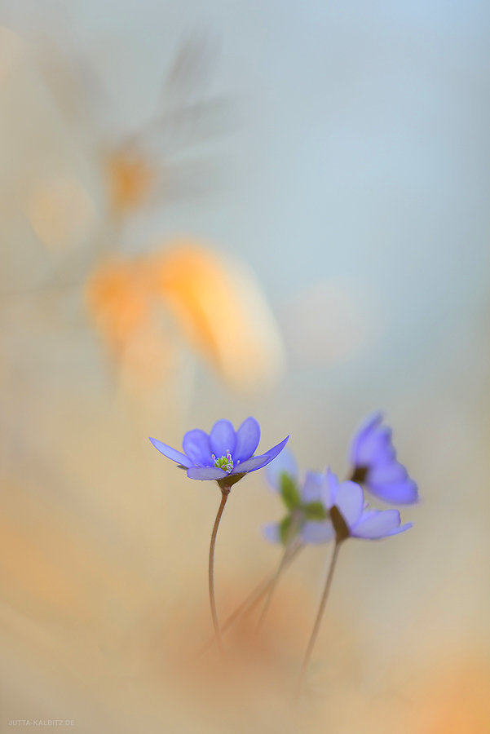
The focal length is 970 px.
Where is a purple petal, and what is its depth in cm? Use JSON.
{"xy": [378, 524], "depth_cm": 17.7}
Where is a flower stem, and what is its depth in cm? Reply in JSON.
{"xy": [212, 565], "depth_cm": 17.8}
